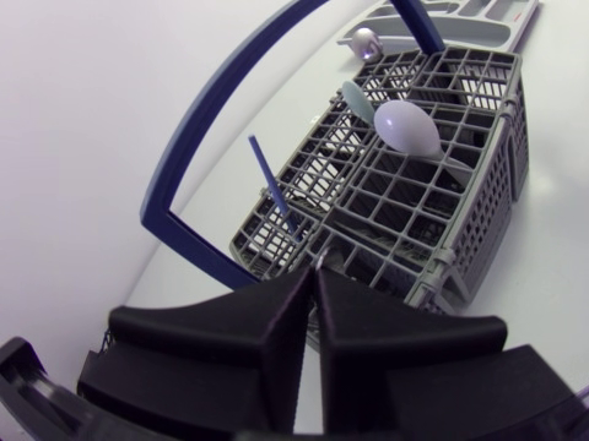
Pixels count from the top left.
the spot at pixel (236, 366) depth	4 centimeters
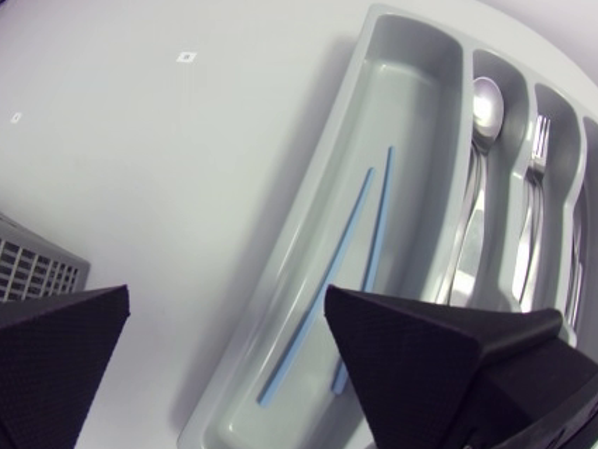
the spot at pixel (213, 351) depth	19 centimeters
